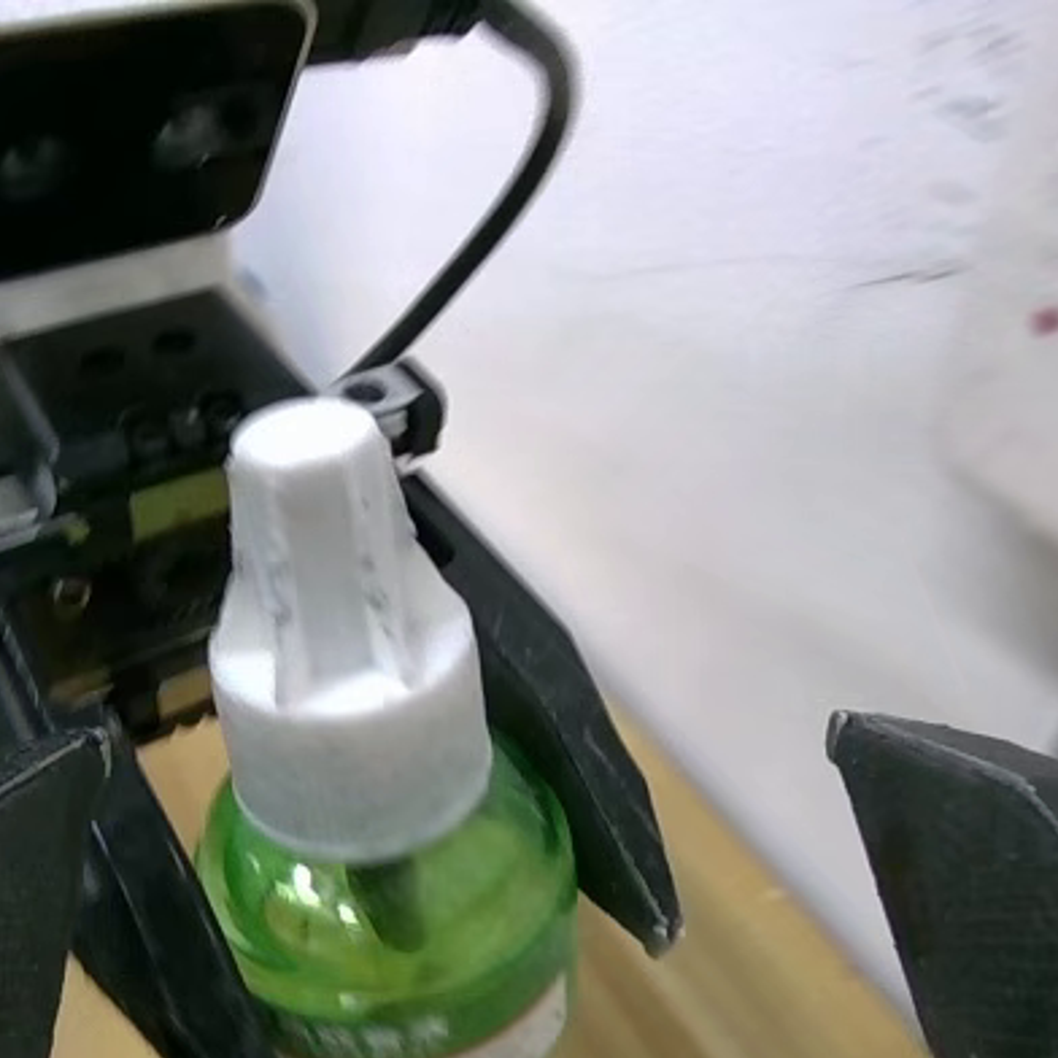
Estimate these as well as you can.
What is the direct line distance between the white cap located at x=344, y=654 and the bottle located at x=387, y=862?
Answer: The actual distance between the white cap located at x=344, y=654 and the bottle located at x=387, y=862 is close to 2.3 centimeters.
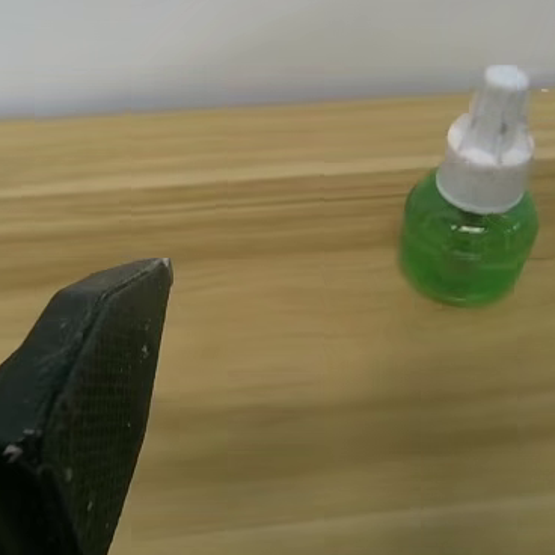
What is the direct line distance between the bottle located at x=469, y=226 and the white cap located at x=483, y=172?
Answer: The actual distance between the bottle located at x=469, y=226 and the white cap located at x=483, y=172 is close to 1.9 centimeters.
